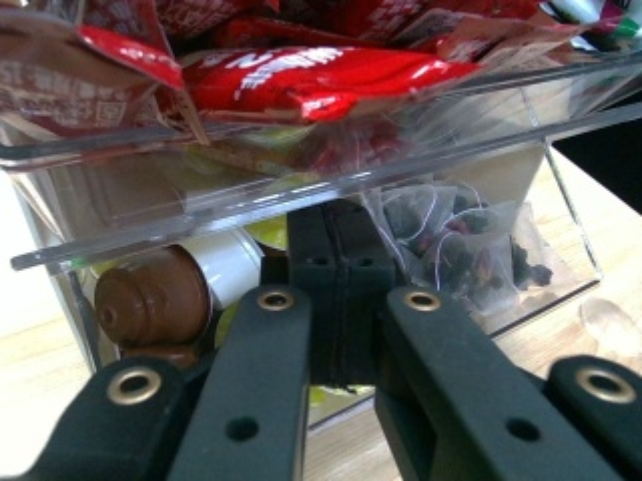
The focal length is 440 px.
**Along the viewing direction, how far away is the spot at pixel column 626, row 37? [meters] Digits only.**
0.170

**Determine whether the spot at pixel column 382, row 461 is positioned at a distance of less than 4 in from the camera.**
no

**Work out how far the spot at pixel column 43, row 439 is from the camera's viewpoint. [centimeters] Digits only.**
21.0

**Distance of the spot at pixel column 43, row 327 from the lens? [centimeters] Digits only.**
24.5

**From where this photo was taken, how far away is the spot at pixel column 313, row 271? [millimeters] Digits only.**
88

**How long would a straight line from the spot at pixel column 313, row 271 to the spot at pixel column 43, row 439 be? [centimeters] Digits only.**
20.7

